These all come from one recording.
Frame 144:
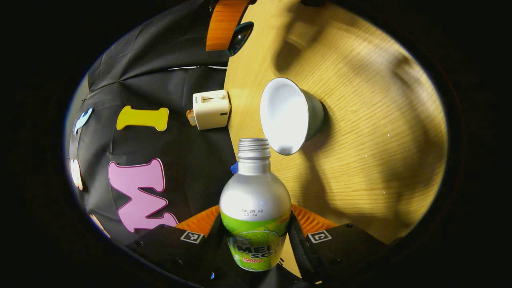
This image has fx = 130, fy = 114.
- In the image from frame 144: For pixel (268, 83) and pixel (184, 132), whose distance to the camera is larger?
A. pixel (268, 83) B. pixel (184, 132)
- B
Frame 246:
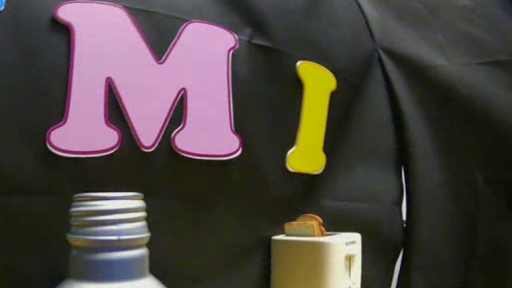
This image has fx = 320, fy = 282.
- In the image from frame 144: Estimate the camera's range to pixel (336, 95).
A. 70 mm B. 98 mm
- B
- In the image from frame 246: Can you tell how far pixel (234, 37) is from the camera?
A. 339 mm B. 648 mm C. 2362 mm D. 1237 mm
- B
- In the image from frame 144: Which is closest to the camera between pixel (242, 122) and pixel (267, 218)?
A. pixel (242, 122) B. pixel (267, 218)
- B
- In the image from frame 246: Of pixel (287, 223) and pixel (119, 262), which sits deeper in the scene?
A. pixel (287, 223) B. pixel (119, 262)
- A
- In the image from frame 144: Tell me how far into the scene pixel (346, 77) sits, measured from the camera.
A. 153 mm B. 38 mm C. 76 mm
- C
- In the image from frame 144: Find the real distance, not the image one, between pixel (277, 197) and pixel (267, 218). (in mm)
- 20 mm
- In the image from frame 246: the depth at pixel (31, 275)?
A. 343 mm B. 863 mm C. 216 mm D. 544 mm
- A
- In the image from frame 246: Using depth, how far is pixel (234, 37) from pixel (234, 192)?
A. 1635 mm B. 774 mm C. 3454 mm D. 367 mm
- D
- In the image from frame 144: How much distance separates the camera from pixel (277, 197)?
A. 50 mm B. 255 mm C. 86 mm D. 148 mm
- C
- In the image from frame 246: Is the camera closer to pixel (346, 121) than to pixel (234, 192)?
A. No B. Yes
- A
